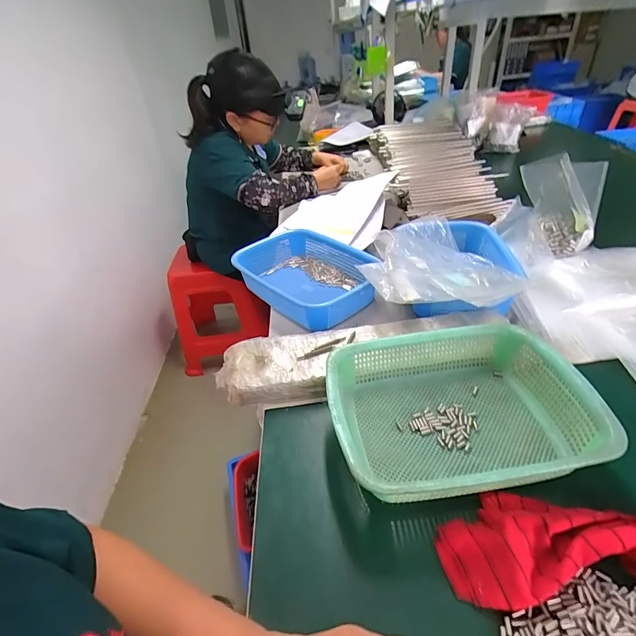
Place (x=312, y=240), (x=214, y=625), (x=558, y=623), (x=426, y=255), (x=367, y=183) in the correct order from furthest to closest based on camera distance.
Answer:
1. (x=367, y=183)
2. (x=312, y=240)
3. (x=426, y=255)
4. (x=558, y=623)
5. (x=214, y=625)

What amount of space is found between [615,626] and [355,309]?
499 mm

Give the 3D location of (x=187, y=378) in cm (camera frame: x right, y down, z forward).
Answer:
(-56.7, 26.1, 161.3)

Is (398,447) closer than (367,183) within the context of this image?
Yes

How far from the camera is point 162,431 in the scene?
136.8 cm

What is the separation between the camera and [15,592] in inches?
7.32

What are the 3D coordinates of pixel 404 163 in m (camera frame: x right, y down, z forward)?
(0.249, -0.442, 1.068)

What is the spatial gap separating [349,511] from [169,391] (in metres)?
1.279

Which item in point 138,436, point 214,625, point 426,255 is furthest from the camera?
point 138,436

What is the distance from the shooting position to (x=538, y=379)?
496 millimetres

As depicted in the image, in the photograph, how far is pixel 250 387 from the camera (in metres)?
0.526

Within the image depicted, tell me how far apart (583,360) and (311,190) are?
872 millimetres

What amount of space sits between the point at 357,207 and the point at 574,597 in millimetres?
961

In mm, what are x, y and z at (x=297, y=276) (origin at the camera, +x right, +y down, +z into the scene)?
(-45, -90, 815)

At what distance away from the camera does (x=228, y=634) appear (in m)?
0.271

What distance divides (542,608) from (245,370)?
1.362ft

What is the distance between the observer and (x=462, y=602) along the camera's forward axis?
0.347 m

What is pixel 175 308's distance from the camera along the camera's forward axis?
58.23 inches

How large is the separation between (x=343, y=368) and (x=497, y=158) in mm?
1256

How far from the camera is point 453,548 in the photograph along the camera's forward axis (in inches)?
14.46

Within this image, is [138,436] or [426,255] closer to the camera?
[426,255]

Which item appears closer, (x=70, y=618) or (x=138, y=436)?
(x=70, y=618)

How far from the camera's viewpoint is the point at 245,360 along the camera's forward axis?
56.6 centimetres
